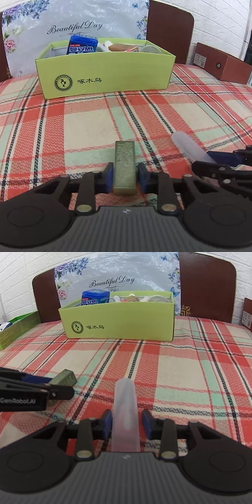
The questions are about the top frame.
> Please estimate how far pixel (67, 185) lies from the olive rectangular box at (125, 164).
Close to 65 millimeters.
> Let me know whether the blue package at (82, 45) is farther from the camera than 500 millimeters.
no
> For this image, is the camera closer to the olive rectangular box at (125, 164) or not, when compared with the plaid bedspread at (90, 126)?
yes
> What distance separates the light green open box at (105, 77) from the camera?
Estimated at 262 millimeters.
